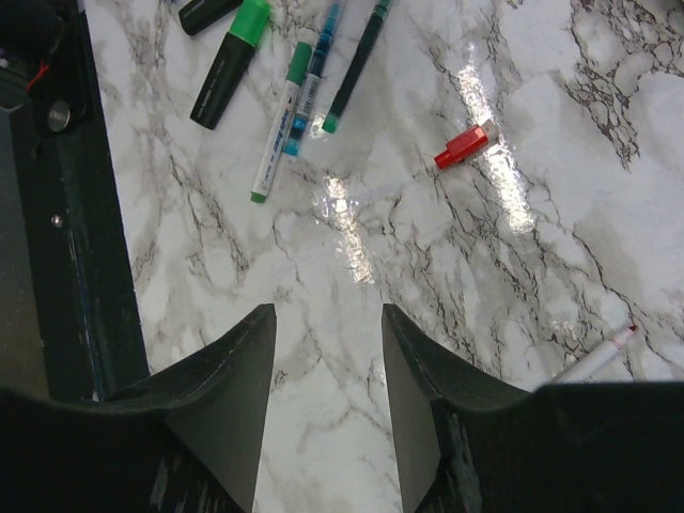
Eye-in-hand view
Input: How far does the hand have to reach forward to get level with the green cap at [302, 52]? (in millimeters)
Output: 233 millimeters.
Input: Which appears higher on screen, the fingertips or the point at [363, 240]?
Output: In the picture, the point at [363, 240] appears higher than the fingertips.
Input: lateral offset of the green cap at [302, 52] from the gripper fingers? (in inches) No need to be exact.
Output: 1 inch to the left.
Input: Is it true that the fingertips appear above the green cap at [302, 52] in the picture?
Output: No.
